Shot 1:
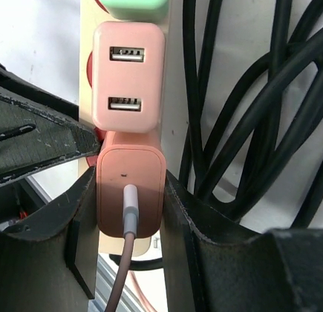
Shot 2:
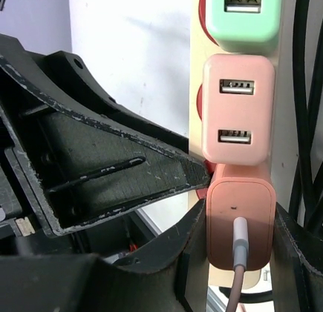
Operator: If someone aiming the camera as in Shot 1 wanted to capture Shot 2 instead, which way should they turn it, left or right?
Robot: left
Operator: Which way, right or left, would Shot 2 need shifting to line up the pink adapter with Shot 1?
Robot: left
